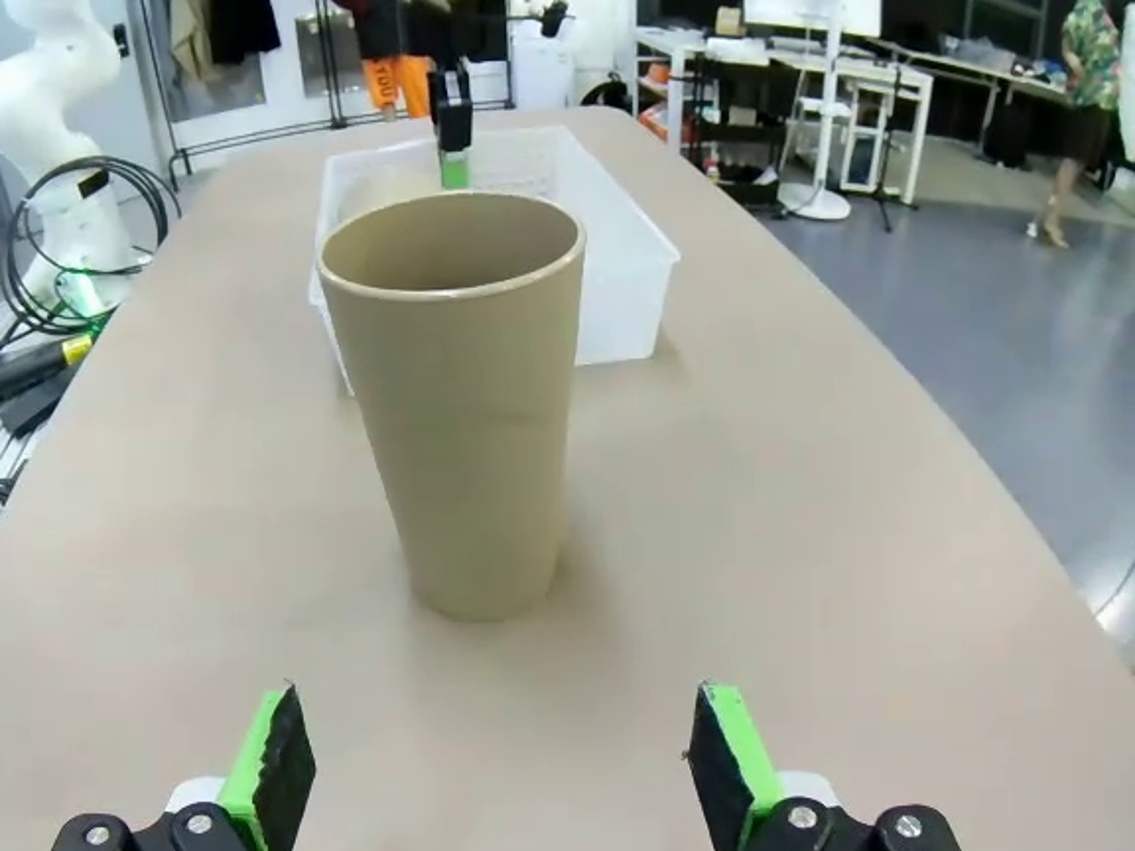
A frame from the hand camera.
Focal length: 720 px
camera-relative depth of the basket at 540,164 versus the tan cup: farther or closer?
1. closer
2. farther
2.
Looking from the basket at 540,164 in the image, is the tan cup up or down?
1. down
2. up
1.
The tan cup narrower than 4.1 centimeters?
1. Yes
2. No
2.
